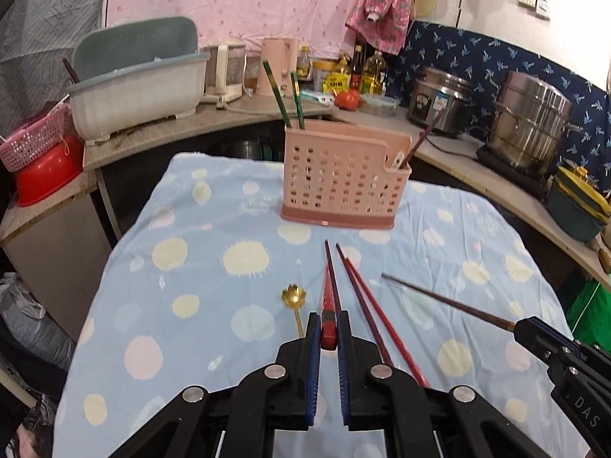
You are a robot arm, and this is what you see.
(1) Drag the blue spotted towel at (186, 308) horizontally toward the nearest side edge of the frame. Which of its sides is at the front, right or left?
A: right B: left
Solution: B
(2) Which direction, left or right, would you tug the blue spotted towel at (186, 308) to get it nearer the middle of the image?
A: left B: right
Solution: B
